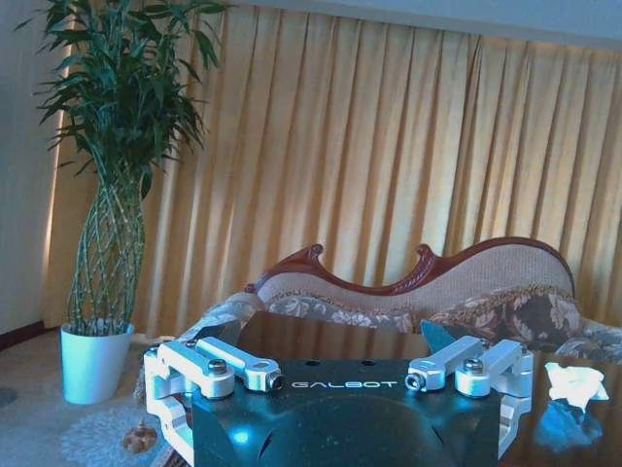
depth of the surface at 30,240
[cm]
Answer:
Approximately 241.1 cm
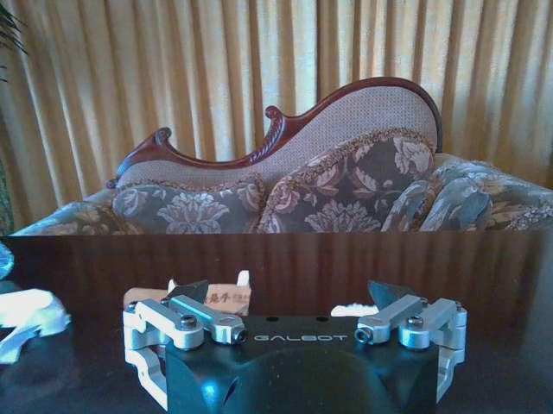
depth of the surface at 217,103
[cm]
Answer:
Approximately 215.9 cm
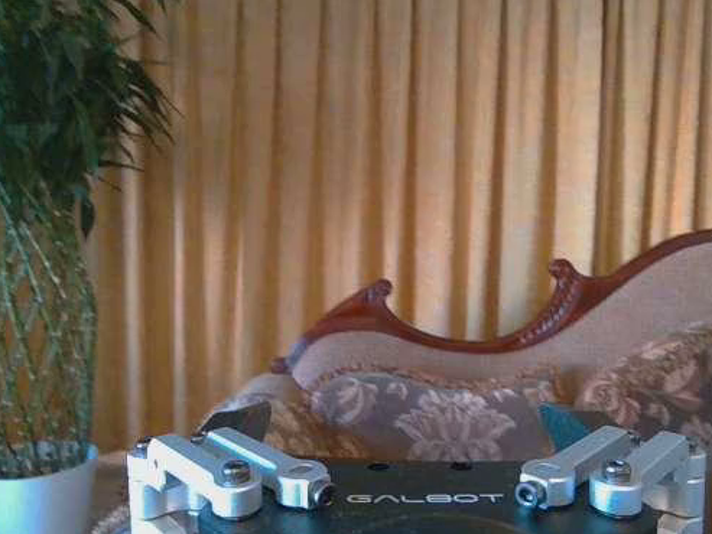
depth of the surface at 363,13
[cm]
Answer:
Approximately 225.7 cm
